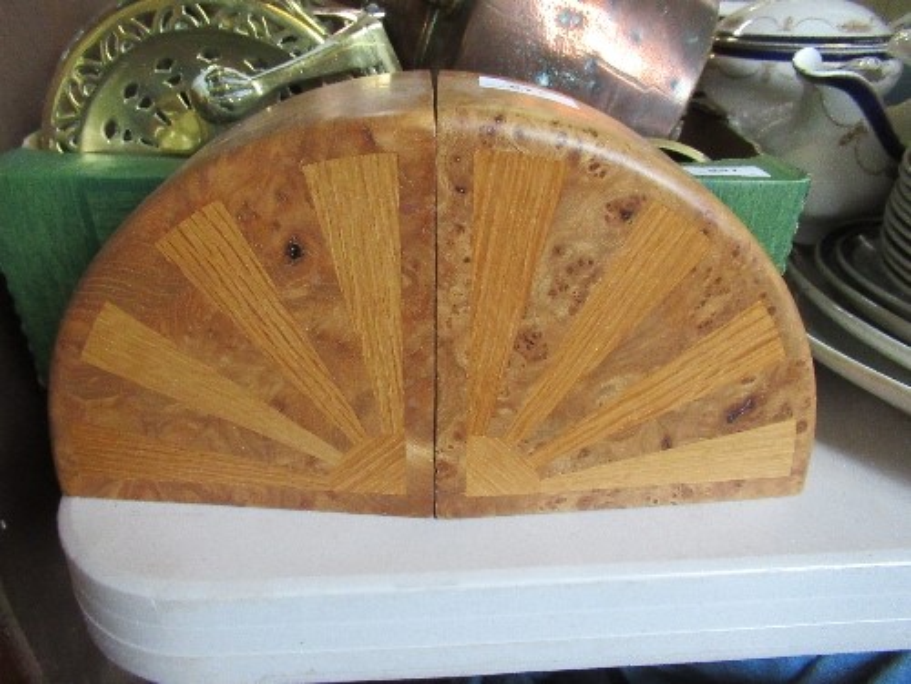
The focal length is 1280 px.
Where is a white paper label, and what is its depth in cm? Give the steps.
Location: (527, 90)
Edge pixels: (478, 79), (578, 103)
Span in pixels = √((578 - 478)² + (103 - 79)²) = 103 px
Physical span ≈ 3.9 cm
Depth = focal length × physical span / span in pixels = 1280 × 3.9 / 103 = 48.5 cm
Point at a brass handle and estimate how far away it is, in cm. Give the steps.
Location: (308, 66)
Edge pixels: (194, 103), (387, 41)
Span in pixels = √((387 - 194)² + (103 - 41)²) = 203 px
Physical span ≈ 8.4 cm
Depth = focal length × physical span / span in pixels = 1280 × 8.4 / 203 = 53.0 cm
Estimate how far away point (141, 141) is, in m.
0.56
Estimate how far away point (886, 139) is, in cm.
63.8
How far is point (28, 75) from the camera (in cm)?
61.2
